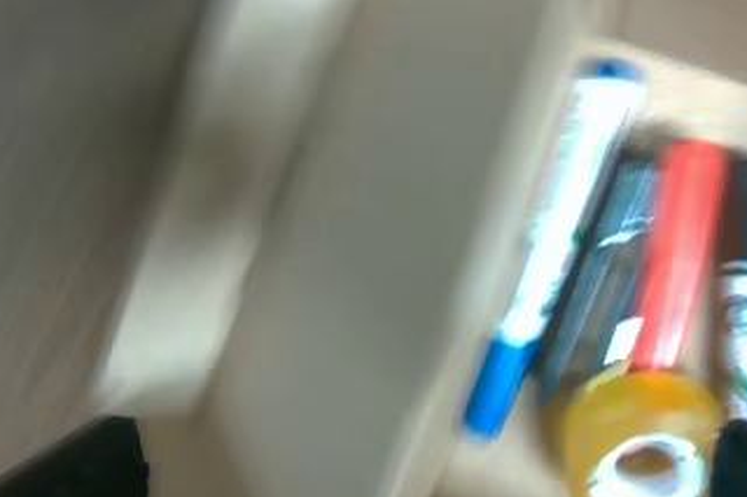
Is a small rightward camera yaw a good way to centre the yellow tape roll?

Yes.

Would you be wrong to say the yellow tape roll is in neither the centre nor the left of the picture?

No.

